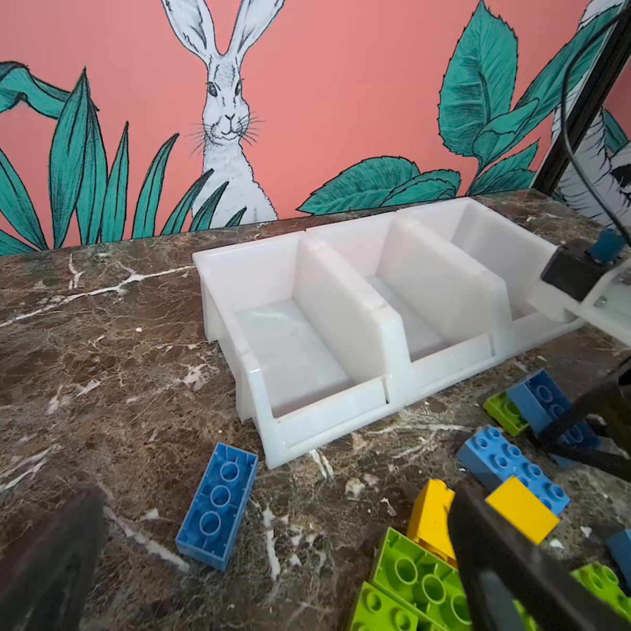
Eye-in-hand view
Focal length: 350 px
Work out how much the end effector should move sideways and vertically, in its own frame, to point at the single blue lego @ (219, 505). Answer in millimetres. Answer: It's 33 millimetres left and 129 millimetres down in the gripper's frame.
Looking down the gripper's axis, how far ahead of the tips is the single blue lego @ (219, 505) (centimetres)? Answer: Approx. 9.3 centimetres.
